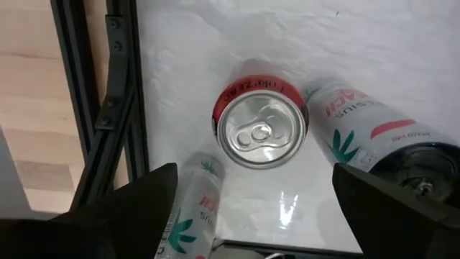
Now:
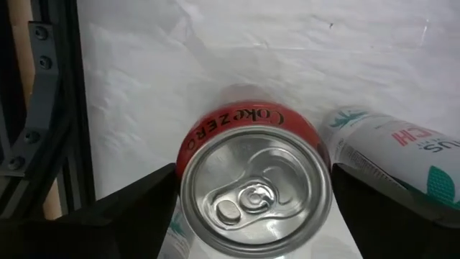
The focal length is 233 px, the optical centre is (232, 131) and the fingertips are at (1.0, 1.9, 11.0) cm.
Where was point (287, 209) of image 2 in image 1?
[279, 142]
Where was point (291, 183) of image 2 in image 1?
[283, 126]
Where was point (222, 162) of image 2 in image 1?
[243, 110]
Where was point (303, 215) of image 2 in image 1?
[288, 146]
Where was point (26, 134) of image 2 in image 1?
[109, 100]
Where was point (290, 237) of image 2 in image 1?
[278, 159]
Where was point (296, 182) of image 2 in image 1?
[286, 125]
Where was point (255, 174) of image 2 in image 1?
[262, 119]
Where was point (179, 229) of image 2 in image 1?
[213, 171]
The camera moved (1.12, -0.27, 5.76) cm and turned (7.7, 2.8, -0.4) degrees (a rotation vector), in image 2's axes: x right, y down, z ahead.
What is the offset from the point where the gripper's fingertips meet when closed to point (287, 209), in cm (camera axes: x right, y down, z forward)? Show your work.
Same point in image 1: (279, 142)
Lens distortion: small
With the camera's turn undone = (279, 142) rotated by (-7.7, -2.8, 0.4) degrees = (268, 174)
Parallax in y = 174 - 209 = -35 px
Pixels from centre = 174 - 131 = 43 px
Depth = (focal length × move down - pixels from centre × move ahead) / parallax = (233 × (-0.27) - 43 × 5.76) / (-35) = (-62.91 - 247.68) / (-35) = -310.59 / (-35) = 8.9 cm
Right of the camera = (x - centre x) × depth / focal length = (287 - 232) × 8.9 / 233 = 2.1 cm
Down from the camera = (y - centre y) × depth / focal length = (209 - 131) × 8.9 / 233 = 3.0 cm
From the fingertips = (right, down, depth) - fingertips = (2.1, 3.0, 8.9) - (1.0, 1.9, 11.0) = (1.1, 1.1, -2.1) cm
Between the fingers? yes
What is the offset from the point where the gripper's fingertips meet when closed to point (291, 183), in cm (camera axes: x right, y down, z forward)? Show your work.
Same point in image 1: (283, 126)
Lens distortion: small
With the camera's turn undone = (283, 126) rotated by (-7.7, -2.8, 0.4) degrees = (271, 158)
Parallax in y = 158 - 183 = -25 px
Pixels from centre = 158 - 131 = 27 px
Depth = (focal length × move down - pixels from centre × move ahead) / parallax = (233 × (-0.27) - 27 × 5.76) / (-25) = (-62.91 - 155.52) / (-25) = -218.43 / (-25) = 8.7 cm
Right of the camera = (x - centre x) × depth / focal length = (291 - 232) × 8.7 / 233 = 2.2 cm
Down from the camera = (y - centre y) × depth / focal length = (183 - 131) × 8.7 / 233 = 1.9 cm
From the fingertips = (right, down, depth) - fingertips = (2.2, 1.9, 8.7) - (1.0, 1.9, 11.0) = (1.2, 0.0, -2.3) cm
Between the fingers? yes
